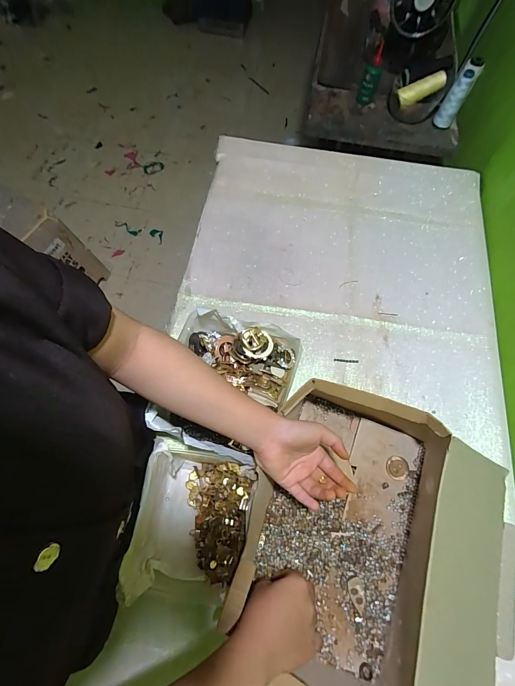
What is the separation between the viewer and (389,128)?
0.734 m

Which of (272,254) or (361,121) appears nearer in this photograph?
(272,254)

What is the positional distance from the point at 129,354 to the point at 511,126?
0.820m

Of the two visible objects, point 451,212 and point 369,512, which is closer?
point 369,512

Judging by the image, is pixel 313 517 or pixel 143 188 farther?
pixel 143 188

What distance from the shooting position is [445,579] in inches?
18.87

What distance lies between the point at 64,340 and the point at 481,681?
640 millimetres

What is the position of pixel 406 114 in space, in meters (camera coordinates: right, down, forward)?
(0.349, -0.536, 0.725)

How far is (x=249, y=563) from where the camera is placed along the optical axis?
34.9 centimetres

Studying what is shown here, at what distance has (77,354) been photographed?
0.219 meters

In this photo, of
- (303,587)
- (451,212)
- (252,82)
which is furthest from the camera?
(252,82)

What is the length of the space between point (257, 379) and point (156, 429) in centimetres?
16.3

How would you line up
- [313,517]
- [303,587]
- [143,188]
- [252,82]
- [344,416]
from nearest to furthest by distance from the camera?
[303,587] < [313,517] < [344,416] < [143,188] < [252,82]

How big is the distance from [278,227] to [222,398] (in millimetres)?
424

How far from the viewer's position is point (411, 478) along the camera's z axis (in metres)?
0.462

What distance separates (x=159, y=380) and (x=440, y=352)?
484 mm

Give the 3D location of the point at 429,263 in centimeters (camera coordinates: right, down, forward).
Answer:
(34.4, -15.8, 61.7)

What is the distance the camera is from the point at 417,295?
0.595 m

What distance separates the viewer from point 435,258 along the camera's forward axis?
0.620 meters

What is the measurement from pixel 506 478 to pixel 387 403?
25.2cm

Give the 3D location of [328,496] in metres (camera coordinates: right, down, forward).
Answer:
(0.083, 0.180, 0.362)

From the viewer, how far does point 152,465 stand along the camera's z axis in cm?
41.5

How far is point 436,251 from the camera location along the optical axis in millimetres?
626
